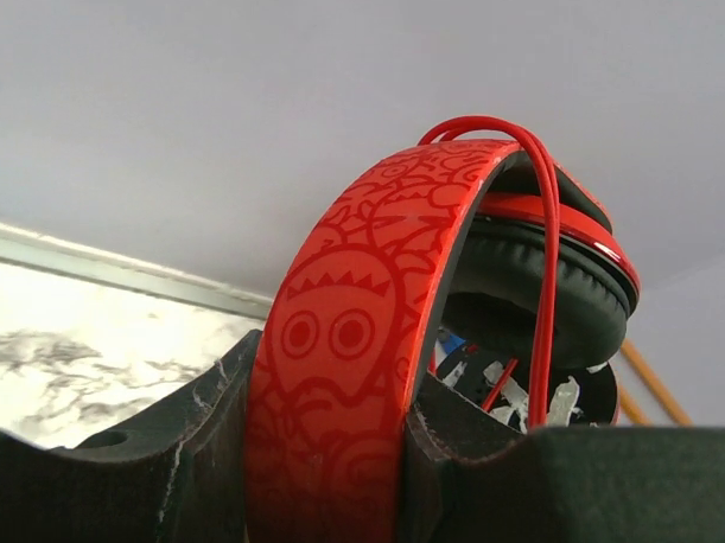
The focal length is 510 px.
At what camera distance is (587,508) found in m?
0.032

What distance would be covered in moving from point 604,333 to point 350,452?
0.415ft

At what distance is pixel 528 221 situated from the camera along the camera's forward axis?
0.169 m

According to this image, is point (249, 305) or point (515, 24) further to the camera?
point (249, 305)

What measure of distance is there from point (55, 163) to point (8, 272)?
0.364 feet

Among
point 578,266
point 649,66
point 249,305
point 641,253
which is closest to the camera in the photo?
point 578,266

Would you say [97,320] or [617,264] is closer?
[617,264]

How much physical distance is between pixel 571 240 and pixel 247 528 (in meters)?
0.127

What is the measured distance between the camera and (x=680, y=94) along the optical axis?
43.8cm

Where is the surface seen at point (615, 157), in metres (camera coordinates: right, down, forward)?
(0.244, -0.110, 0.500)

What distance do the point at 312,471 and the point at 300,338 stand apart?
2.5cm

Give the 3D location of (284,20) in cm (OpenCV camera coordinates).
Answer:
(-5.0, -16.0, 32.7)

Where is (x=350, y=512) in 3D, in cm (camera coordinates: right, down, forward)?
(-0.2, 4.3, 9.0)

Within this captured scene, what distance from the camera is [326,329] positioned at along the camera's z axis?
3.88 inches

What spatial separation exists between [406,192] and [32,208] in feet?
1.474

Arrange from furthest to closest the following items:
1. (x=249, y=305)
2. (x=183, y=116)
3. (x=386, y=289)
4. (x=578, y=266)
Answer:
(x=249, y=305) > (x=183, y=116) > (x=578, y=266) > (x=386, y=289)

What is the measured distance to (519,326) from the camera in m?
0.205

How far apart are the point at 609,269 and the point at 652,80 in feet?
1.083

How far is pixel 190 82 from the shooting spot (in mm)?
357

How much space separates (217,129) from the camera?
397 mm

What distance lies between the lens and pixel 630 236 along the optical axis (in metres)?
0.645

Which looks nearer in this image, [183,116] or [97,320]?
[183,116]

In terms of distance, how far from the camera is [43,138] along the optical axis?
38.1 centimetres
